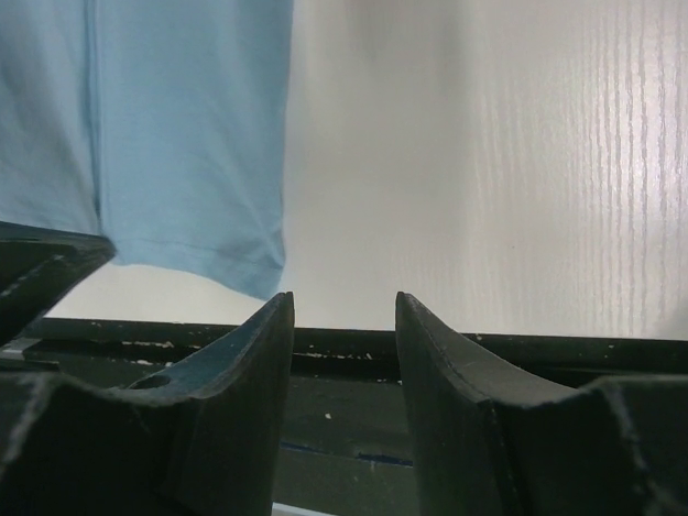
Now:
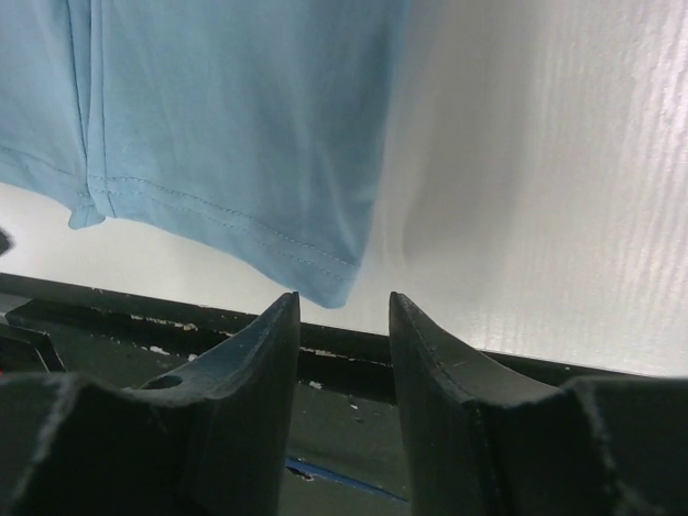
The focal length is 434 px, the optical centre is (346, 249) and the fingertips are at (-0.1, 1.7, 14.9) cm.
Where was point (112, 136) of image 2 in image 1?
[117, 215]
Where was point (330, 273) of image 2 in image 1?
[267, 279]
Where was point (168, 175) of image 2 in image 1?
[159, 233]
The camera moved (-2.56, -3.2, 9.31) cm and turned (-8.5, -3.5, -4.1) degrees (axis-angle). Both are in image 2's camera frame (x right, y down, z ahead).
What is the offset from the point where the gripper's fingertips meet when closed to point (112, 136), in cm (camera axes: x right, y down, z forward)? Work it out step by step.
In image 1: (117, 215)
Lens distortion: small
Without the rotation = (117, 215) rotated by (8.5, 3.5, 4.1) degrees = (150, 136)
Parallax in x = 150 - 112 = 38 px
Pixels from centre = 150 - 346 = -196 px
Depth = (focal length * move right - pixels from centre * move ahead) / parallax = (434 * (-2.56) - (-196) * 9.31) / 38 = (-1111.04 - (-1824.76)) / 38 = 713.72 / 38 = 18.8 cm
Right of the camera = (x - centre x) * depth / focal length = (112 - 346) * 18.8 / 434 = -10.1 cm
Down from the camera = (y - centre y) * depth / focal length = (136 - 249) * 18.8 / 434 = -4.9 cm
From the fingertips = (right, down, depth) - fingertips = (-10.1, -4.9, 18.8) - (-0.1, 1.7, 14.9) = (-10.0, -6.6, 3.9) cm
Is that point where the fingertips would close? no
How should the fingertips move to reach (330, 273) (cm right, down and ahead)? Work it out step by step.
In image 1: (267, 279)
Lens distortion: small
Without the rotation = (267, 279) rotated by (8.5, 3.5, 4.1) degrees = (294, 210)
Parallax in y = 210 - 273 = -63 px
Pixels from centre = 210 - 249 = -39 px
Depth = (focal length * move down - pixels from centre * move ahead) / parallax = (434 * (-3.2) - (-39) * 9.31) / (-63) = (-1388.8 - (-363.09)) / (-63) = -1025.71 / (-63) = 16.3 cm
Right of the camera = (x - centre x) * depth / focal length = (330 - 346) * 16.3 / 434 = -0.6 cm
Down from the camera = (y - centre y) * depth / focal length = (273 - 249) * 16.3 / 434 = 0.9 cm
From the fingertips = (right, down, depth) - fingertips = (-0.6, 0.9, 16.3) - (-0.1, 1.7, 14.9) = (-0.5, -0.8, 1.4) cm
Is that point where the fingertips would close? maybe
